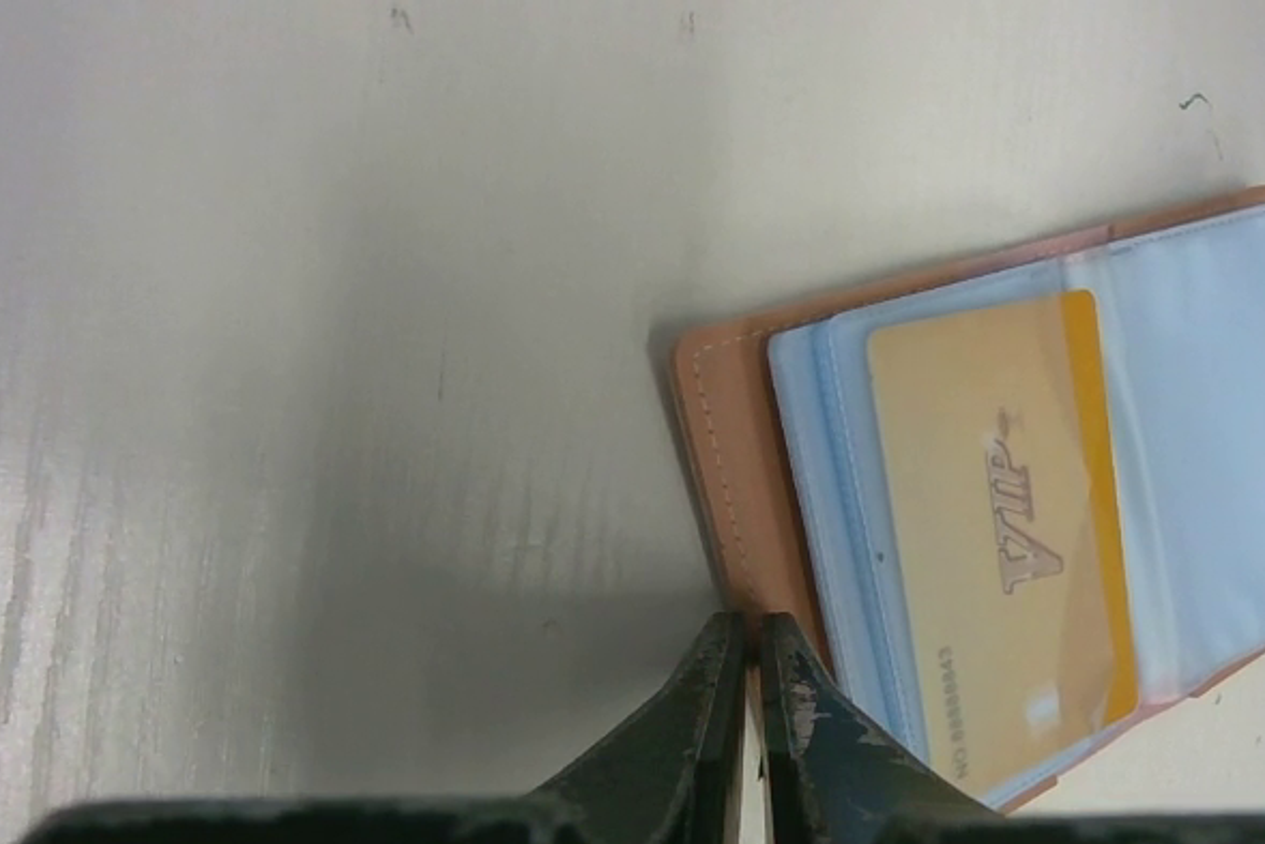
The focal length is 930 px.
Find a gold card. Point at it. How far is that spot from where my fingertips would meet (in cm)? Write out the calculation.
Where the fingertips would meet: at (749, 634), depth ≈ 14.9 cm
Gold card: at (991, 402), depth ≈ 16.4 cm
Forward = object depth − fingertip depth = 16.4 − 14.9 = 1.5 cm
Right of the fingertips ≈ 4.2 cm
Down from the fingertips ≈ -3.9 cm
Total distance = √(forward² + right² + down²) = √(1.5² + 4.2² + (-3.9)²) = 5.9 cm
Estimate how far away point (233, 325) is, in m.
0.116
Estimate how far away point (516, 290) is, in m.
0.133
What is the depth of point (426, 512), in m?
0.129
